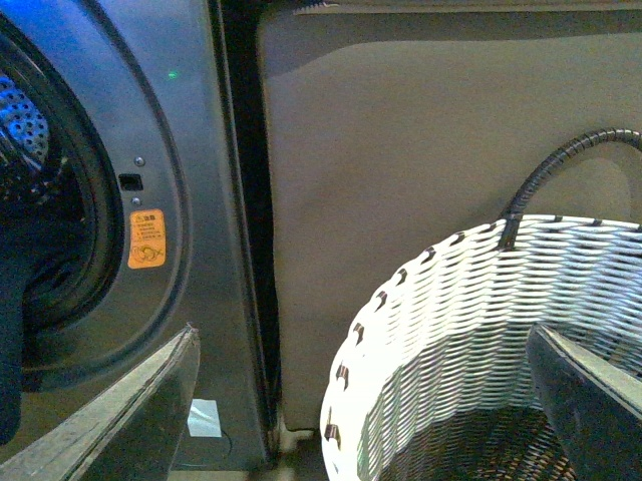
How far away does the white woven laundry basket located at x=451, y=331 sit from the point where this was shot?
Approx. 36.9cm

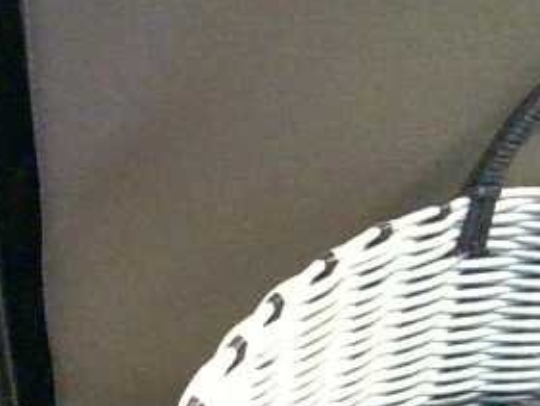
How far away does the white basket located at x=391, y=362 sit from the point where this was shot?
Approx. 37.2cm

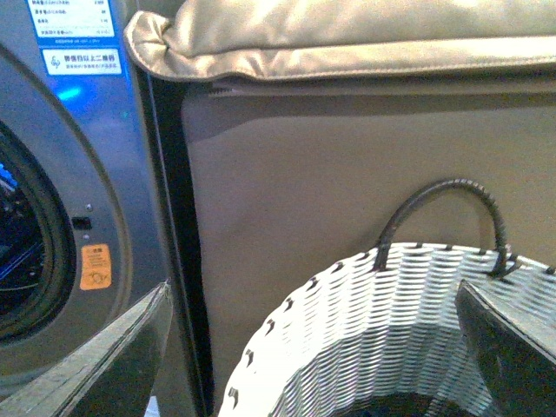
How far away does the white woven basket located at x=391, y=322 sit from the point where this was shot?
Approx. 41.5cm

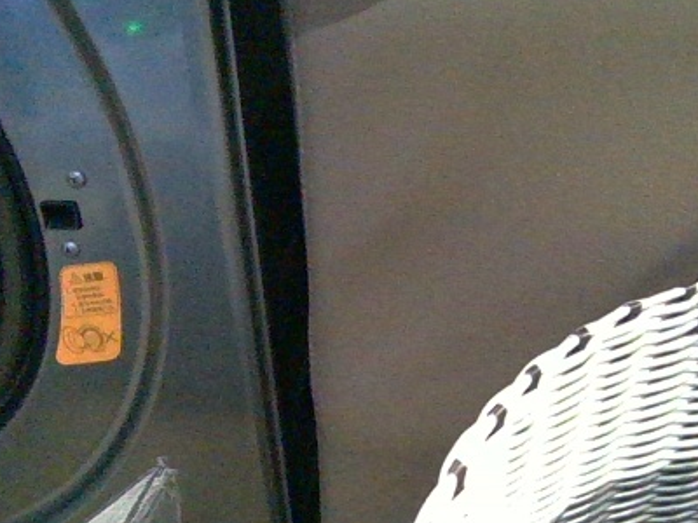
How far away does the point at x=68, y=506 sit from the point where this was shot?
Approx. 43.3cm

